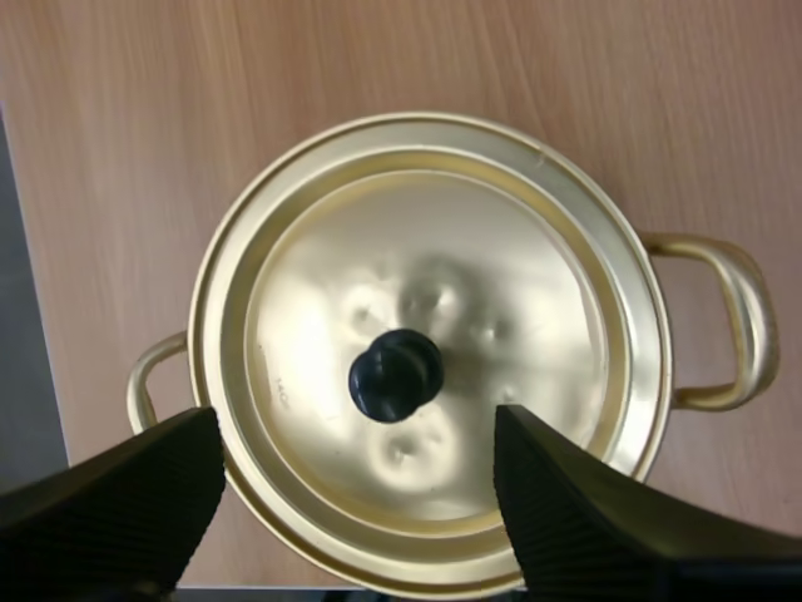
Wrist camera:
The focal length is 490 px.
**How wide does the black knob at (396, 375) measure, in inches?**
Around 1.2 inches

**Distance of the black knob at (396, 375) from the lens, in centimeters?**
Around 14.3 centimeters

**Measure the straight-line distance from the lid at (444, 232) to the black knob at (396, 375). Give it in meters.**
Around 0.055 meters

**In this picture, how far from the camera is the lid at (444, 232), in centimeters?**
Around 17.0 centimeters

